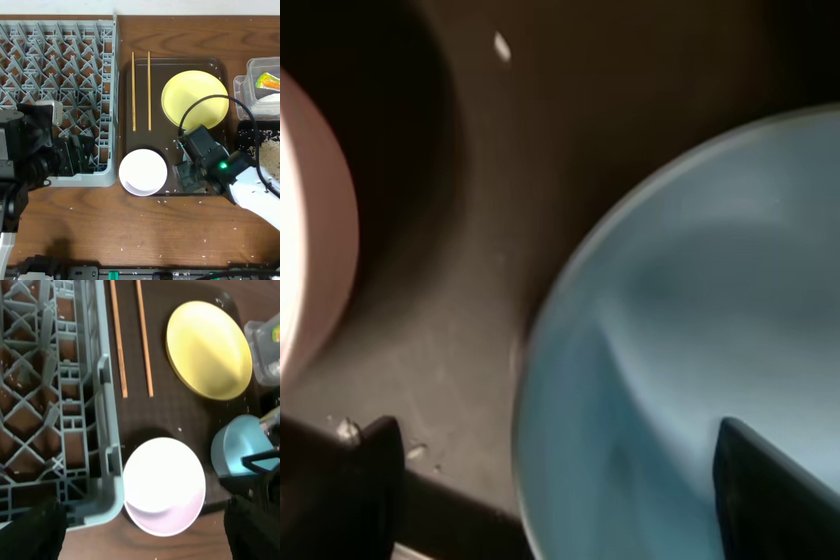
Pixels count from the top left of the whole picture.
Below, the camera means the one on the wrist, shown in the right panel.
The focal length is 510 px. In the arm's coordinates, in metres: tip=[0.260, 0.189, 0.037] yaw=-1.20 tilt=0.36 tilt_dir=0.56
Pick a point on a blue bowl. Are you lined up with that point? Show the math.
Blue bowl: pixel (761, 312)
Going straight down, the gripper lands at: (552, 454)
Error right in the image ≈ 0.051 m
Error up in the image ≈ 0.023 m
Image right, in the arm's axes = (cos(yaw), sin(yaw)) = (cos(-1.20), sin(-1.20)) = (0.362, -0.932)
Image up, in the arm's axes = (-sin(yaw), cos(yaw)) = (0.932, 0.362)
Move = error right × image right + error up × image up = 0.051 × (0.362, -0.932) + 0.023 × (0.932, 0.362) = (0.040, -0.039) m
Goal = tip + move = (0.260, 0.189) + (0.040, -0.039) = (0.300, 0.150) m
Length of the move = √(0.040² + (-0.039)²) = 0.056 m
Lined up (within 0.02 m)? 0.056 ≥ 0.02, so no
